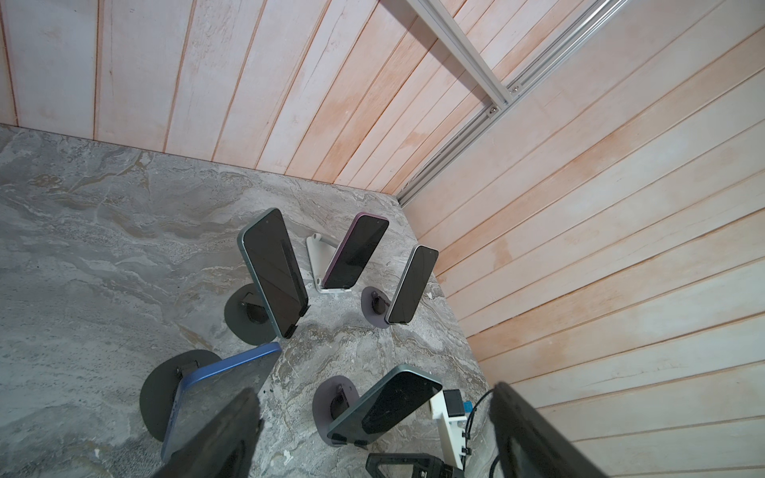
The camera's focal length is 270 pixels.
**Question:** When the blue-edged phone at (213, 384) is moved over to the part-hidden dark stand at (336, 395), does it end up farther from the camera or closer to it?
**Answer:** Farther.

**Question:** Down or up in the picture: which way must the blue-edged phone at (213, 384) go to end up at the white stand at (322, 247)?
**Answer:** Up.

**Question:** Looking at this image, is the part-hidden dark stand at (336, 395) placed to the right or the left of the blue-edged phone at (213, 384)?
**Answer:** Right.

**Question:** Where the dark-edged phone at (367, 228) currently is, that's where the part-hidden dark stand at (336, 395) should go; what's the move in the camera's left/right, up/down and forward/back directions?
**Answer:** Right 2 inches; up 9 inches; forward 1 inch.

